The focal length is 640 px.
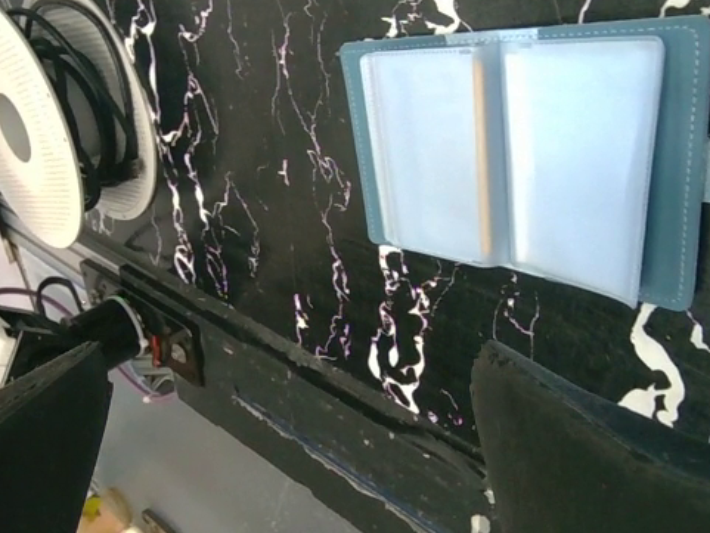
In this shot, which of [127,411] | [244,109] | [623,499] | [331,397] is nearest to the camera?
[623,499]

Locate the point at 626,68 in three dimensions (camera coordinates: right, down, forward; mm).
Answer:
(91, -67, 224)

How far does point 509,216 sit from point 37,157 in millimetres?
355

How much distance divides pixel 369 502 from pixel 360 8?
0.339 meters

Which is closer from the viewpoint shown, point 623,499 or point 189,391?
point 623,499

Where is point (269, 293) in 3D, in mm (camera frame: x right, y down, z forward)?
(-61, 19, 446)

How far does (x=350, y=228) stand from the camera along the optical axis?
1.200ft

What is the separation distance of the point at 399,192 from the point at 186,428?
1.477 ft

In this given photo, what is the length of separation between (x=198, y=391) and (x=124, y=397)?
20.7cm

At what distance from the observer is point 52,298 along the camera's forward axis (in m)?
0.760

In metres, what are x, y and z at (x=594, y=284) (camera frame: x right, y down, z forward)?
(0.093, 0.007, 0.261)

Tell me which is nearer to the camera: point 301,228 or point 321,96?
point 321,96

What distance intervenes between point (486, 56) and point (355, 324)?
19.2 centimetres

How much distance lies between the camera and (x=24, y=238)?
2.515 feet

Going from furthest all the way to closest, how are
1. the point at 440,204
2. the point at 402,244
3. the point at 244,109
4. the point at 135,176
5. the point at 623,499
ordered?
1. the point at 135,176
2. the point at 244,109
3. the point at 402,244
4. the point at 440,204
5. the point at 623,499

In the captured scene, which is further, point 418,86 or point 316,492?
point 316,492

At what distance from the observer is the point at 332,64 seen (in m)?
0.323

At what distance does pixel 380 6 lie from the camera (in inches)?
11.44

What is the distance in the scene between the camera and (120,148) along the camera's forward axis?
1.588 ft

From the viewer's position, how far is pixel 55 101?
40.1 centimetres

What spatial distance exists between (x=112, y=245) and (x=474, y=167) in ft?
1.401

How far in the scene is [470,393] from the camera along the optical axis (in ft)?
1.172

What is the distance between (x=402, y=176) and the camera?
0.304m
